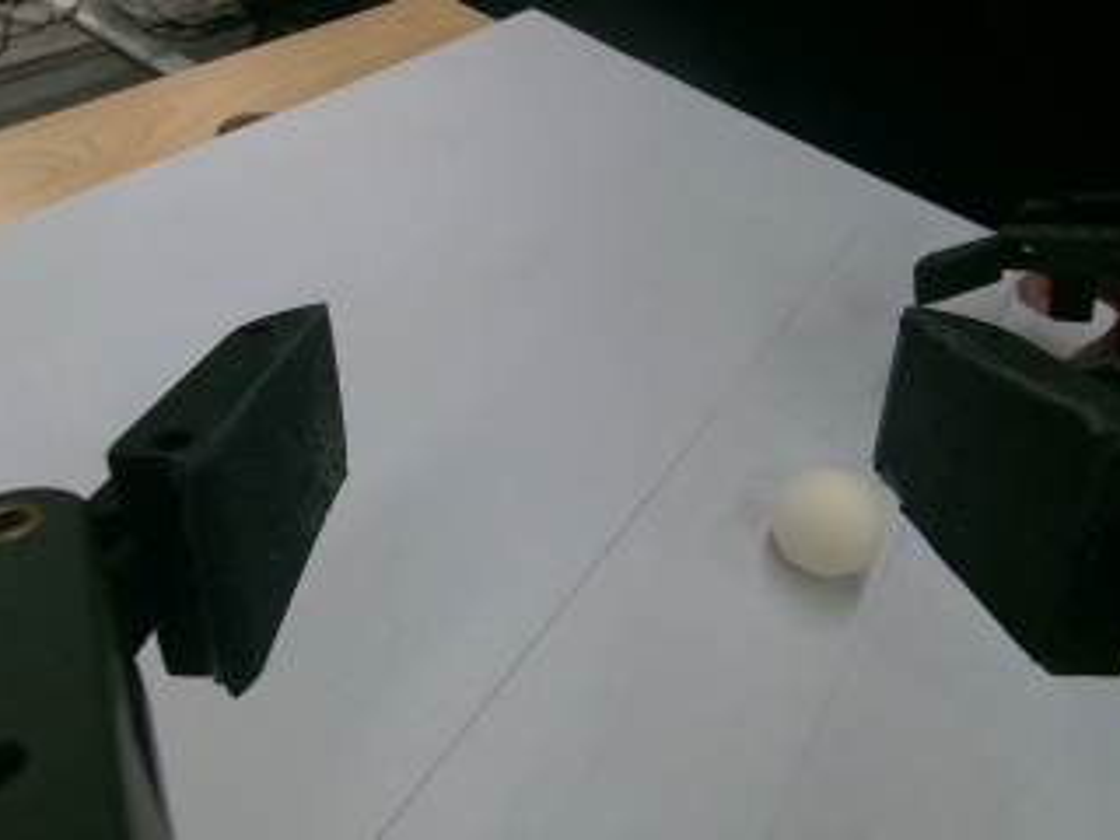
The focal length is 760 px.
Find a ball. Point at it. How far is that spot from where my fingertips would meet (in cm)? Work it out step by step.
Where the fingertips would meet: pixel (596, 386), depth ≈ 10.8 cm
Ball: pixel (827, 519), depth ≈ 26.9 cm
Forward = object depth - fingertip depth = 26.9 - 10.8 = 16.1 cm
Right of the fingertips ≈ 8.9 cm
Down from the fingertips ≈ 4.0 cm
Distance = √(forward² + right² + down²) = √(16.1² + 8.9² + 4.0²) = 18.8 cm
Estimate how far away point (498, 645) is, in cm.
25.1
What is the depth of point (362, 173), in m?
0.409
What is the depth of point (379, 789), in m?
0.215
